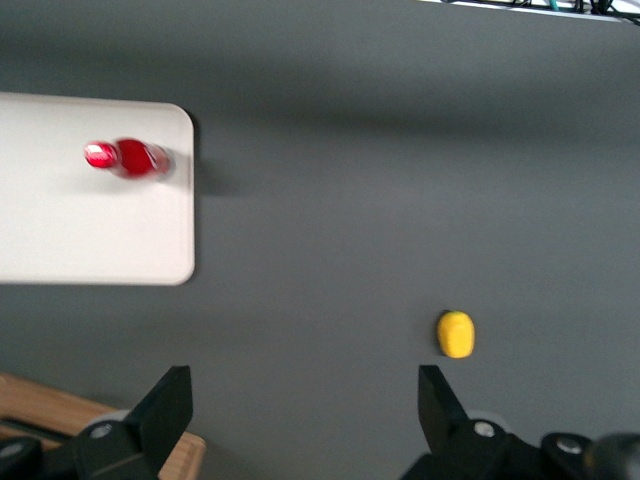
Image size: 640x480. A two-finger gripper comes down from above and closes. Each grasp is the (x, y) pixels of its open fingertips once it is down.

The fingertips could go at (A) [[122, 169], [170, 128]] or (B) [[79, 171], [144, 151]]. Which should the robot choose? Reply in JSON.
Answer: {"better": "B", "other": "finger_hits_object"}

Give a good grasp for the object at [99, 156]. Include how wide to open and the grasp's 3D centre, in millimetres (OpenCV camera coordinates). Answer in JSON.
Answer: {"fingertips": [[91, 181], [133, 134]], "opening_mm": 70, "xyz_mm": [-227, -89, 410]}

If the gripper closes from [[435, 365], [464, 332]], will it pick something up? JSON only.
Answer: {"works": false, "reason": "finger_hits_object"}

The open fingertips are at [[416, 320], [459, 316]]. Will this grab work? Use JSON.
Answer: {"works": false, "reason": "finger_hits_object"}

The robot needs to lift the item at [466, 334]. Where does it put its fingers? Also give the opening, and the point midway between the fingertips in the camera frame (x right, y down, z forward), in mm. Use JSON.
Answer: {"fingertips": [[429, 333], [474, 328]], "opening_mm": 80, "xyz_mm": [216, 153, 649]}

